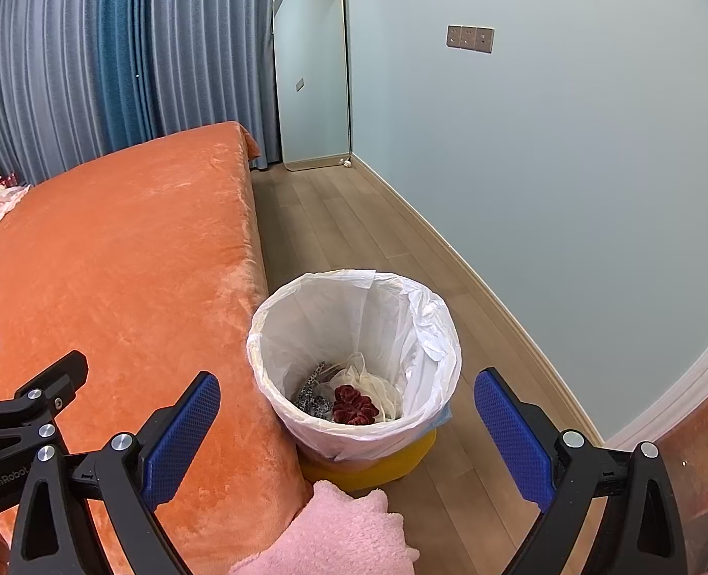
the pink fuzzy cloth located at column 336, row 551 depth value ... 7.6 inches
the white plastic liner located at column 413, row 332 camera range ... 17.5 inches
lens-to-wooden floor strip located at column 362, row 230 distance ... 58.5 inches
